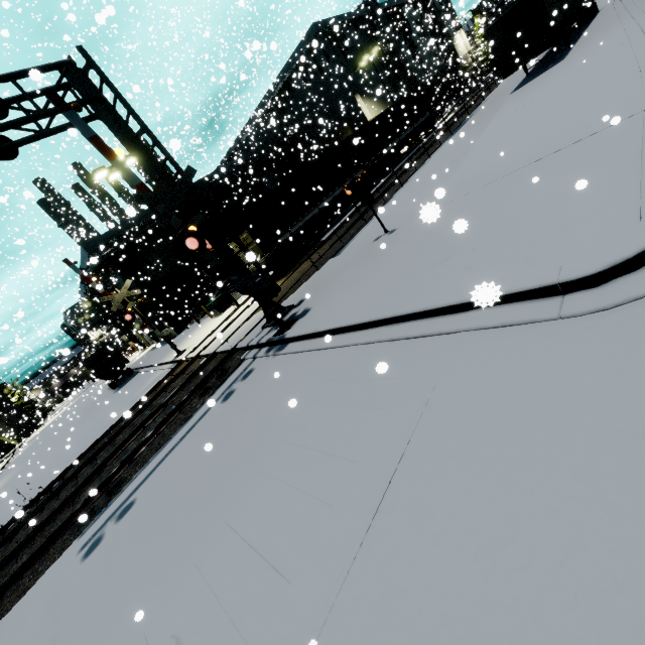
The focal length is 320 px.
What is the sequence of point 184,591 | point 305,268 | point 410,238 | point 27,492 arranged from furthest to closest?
point 27,492
point 305,268
point 410,238
point 184,591

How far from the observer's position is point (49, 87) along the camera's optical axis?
8.55m

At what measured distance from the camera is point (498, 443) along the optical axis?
3084 millimetres

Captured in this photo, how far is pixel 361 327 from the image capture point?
265 inches

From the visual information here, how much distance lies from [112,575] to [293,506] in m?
4.01

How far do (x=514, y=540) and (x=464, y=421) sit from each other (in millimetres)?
1240

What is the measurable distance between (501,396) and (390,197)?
15.9 m

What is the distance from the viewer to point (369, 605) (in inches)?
106

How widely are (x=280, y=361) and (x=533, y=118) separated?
11.8 metres

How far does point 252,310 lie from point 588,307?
1376cm

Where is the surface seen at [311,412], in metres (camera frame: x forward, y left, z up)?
(5.60, 0.18, -1.57)

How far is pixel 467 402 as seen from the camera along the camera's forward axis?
3.70m

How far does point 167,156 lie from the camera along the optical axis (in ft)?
31.0

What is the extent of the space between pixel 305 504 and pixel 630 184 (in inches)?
246

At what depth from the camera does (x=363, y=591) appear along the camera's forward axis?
110 inches

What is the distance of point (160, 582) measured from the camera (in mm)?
4570

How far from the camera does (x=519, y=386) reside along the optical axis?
11.3ft

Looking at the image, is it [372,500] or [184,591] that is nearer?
[372,500]

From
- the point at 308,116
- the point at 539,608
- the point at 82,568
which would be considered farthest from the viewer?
the point at 308,116

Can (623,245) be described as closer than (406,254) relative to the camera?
Yes

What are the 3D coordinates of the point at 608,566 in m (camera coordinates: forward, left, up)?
(2.02, -1.79, -1.53)

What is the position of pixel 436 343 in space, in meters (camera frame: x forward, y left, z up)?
(4.94, -1.75, -0.32)

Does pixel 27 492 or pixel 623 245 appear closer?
pixel 623 245
